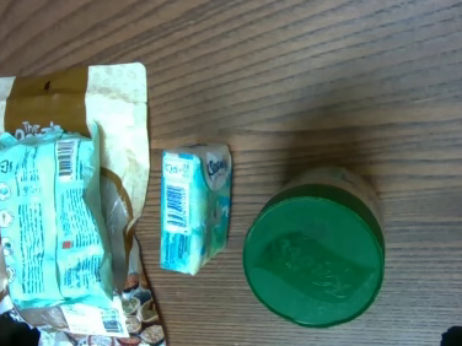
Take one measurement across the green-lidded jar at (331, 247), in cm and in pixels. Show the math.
Real size ~ 6.2 cm
Edges: (245, 247), (383, 247)
Size in pixels = 383 - 245 = 138 px
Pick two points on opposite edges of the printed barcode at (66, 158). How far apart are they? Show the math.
Real size ~ 2.4 cm
Edges: (66, 141), (66, 177)
Size in pixels = 177 - 141 = 36 px
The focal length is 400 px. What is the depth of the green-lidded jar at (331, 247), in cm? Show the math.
Distance from the camera = focal length * real size / size in pixels = 400 * 6.2 / 138 = 18.0 cm
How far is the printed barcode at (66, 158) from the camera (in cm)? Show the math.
Distance from the camera = focal length * real size / size in pixels = 400 * 2.4 / 36 = 26.7 cm
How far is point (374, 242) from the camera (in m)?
0.17
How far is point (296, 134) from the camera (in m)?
0.25
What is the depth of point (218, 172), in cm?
24.3
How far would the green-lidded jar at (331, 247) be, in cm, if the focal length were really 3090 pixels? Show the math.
Distance from the camera = focal length * real size / size in pixels = 3090 * 6.2 / 138 = 138.8 cm
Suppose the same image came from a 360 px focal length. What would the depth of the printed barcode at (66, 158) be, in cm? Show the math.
Distance from the camera = focal length * real size / size in pixels = 360 * 2.4 / 36 = 24.0 cm
